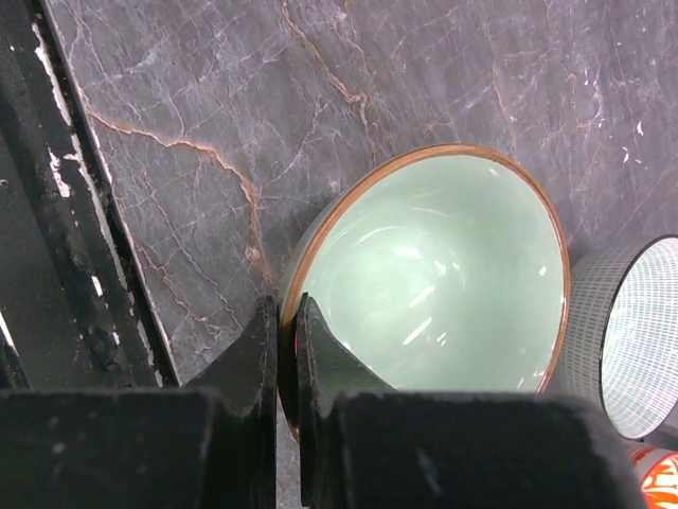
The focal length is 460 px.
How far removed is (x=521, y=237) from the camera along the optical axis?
7.07 inches

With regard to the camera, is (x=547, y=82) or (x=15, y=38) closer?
(x=15, y=38)

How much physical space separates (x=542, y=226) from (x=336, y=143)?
0.285ft

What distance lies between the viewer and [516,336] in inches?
7.36

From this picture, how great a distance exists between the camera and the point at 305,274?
0.126 meters

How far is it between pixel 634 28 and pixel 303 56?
0.259 meters

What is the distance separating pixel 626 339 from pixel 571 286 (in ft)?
0.248

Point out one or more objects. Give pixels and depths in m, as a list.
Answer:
- pale green bowl [429,275]: 0.189 m

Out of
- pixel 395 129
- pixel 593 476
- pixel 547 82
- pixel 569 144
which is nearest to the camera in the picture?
pixel 593 476

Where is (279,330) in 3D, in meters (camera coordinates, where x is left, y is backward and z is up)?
(0.015, -0.115, -0.019)

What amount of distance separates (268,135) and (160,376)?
0.101m

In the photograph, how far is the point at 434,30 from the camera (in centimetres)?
22.1

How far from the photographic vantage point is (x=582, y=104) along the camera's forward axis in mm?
298

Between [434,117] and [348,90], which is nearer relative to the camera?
[348,90]

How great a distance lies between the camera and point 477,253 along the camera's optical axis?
0.186 meters

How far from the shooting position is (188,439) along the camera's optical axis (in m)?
0.031

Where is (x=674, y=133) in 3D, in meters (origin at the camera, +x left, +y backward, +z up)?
(-0.253, -0.372, 0.092)

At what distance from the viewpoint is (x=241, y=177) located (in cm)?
17.4
